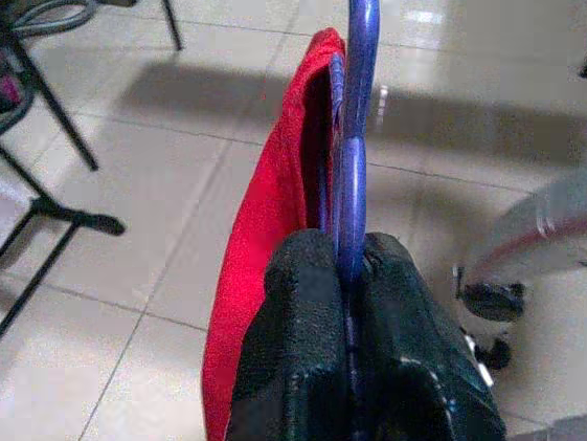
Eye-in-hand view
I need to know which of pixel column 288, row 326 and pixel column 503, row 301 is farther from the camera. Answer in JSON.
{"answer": "pixel column 503, row 301"}

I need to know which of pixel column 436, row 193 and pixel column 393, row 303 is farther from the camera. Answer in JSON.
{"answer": "pixel column 436, row 193"}

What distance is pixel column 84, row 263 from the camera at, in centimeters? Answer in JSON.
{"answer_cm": 100}

